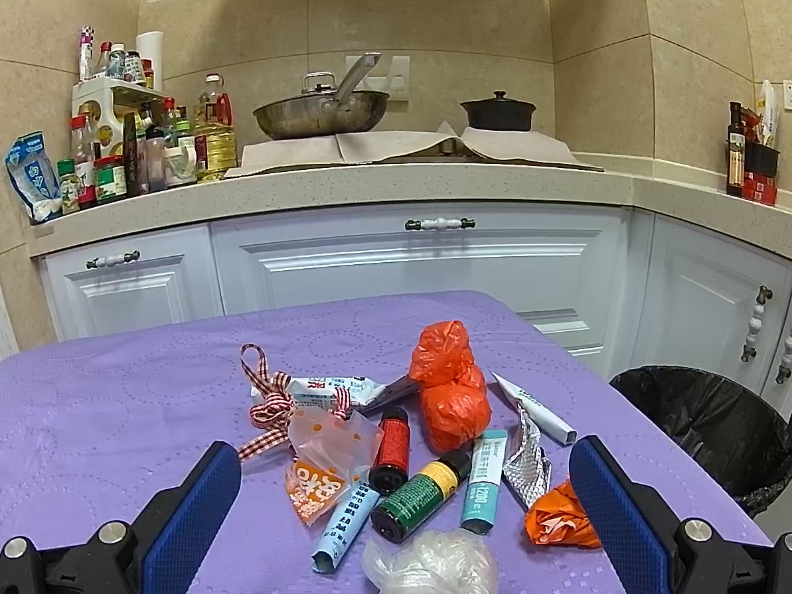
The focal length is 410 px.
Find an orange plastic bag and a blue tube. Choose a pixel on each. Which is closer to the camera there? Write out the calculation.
Orange plastic bag: pixel (451, 391), depth: about 26.0 cm
Blue tube: pixel (342, 527), depth: about 19.2 cm
Comparison: 19.2 < 26.0
Answer: blue tube
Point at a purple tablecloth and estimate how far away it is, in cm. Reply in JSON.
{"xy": [66, 450], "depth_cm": 24.4}
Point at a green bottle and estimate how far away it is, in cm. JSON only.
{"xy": [415, 497], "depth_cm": 20.6}
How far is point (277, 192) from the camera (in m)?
0.601
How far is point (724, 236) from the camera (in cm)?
48.7
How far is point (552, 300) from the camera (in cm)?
77.5
